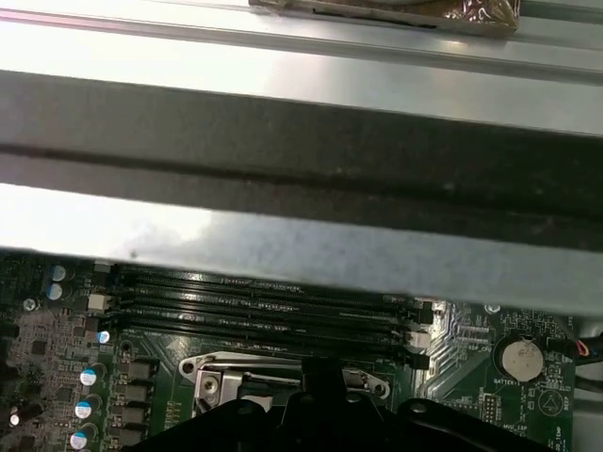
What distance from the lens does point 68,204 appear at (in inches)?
1.52

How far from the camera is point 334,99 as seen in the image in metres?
0.218

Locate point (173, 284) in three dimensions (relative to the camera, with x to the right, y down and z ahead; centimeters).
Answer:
(-6.2, 2.7, 18.4)

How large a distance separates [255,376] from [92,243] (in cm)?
15.5

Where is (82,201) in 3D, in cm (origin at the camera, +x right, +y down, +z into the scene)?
(-2.3, -0.3, 3.9)

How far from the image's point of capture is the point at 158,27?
8.75 inches

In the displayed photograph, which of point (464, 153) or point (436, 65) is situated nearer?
point (464, 153)

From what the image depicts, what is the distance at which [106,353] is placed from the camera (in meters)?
0.182

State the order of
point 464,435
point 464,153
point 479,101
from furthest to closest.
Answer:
point 479,101
point 464,435
point 464,153

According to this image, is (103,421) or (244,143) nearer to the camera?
(244,143)

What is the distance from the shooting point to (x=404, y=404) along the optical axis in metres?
0.111

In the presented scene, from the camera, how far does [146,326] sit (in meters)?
0.182

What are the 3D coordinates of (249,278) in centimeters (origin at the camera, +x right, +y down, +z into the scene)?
(-0.5, 0.5, 3.9)

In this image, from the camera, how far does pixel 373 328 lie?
18.2 centimetres

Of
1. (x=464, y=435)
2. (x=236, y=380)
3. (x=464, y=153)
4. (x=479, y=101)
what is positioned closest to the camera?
(x=464, y=153)

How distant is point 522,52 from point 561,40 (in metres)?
0.025

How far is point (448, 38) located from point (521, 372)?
189mm

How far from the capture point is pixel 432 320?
6.66 inches

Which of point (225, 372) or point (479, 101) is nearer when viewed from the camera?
point (225, 372)

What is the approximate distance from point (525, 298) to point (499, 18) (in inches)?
9.13

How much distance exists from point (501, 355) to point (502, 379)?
0.013 meters

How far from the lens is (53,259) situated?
0.186 meters
